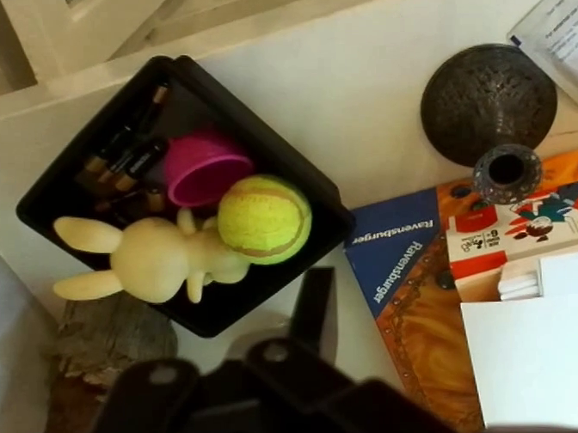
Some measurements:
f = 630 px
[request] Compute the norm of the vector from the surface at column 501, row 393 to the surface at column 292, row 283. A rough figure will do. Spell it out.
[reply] nineteen centimetres
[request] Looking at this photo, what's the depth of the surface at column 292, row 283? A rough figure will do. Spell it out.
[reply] fifty-two centimetres
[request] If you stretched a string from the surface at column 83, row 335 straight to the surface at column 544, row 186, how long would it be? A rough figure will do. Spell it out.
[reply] thirty-five centimetres
